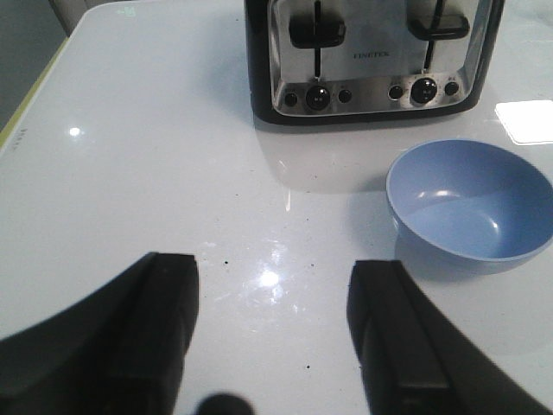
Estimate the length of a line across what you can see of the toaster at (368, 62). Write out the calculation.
Actual span ≈ 25.1 cm
Edges: (248, 62), (488, 62)
Span in the image = 488 − 248 = 240 px
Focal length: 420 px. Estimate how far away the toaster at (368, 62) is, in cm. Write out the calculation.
Distance from the camera = focal length × actual span / span in the image = 420 × 25.1 / 240 = 43.9 cm
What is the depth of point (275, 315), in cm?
34.7
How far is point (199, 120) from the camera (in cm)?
53.7
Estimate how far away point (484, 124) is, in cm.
49.2
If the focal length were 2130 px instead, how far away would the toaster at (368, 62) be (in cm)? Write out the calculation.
Distance from the camera = focal length × actual span / span in the image = 2130 × 25.1 / 240 = 222.8 cm
